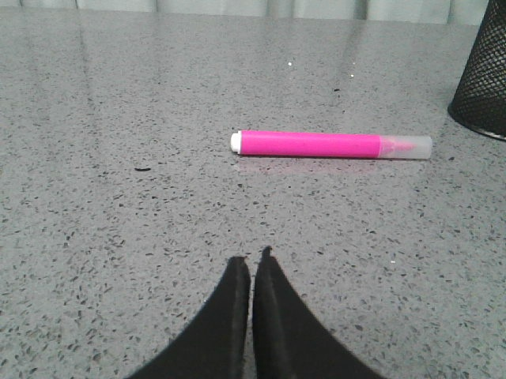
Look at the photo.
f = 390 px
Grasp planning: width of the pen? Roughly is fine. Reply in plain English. Somewhere near 15 millimetres.
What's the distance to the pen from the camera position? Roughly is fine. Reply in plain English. Maybe 253 millimetres.
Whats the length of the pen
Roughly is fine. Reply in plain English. Best guess, 133 millimetres.
